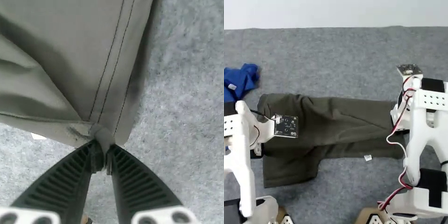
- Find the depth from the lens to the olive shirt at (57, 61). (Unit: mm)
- 160 mm
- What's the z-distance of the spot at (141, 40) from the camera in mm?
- 152 mm
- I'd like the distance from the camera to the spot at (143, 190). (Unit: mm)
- 91 mm
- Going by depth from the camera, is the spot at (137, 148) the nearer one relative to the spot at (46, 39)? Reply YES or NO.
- NO
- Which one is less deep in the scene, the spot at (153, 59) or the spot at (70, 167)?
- The spot at (70, 167)
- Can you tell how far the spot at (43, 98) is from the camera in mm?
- 167 mm
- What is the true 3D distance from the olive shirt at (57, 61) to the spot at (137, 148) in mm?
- 108 mm
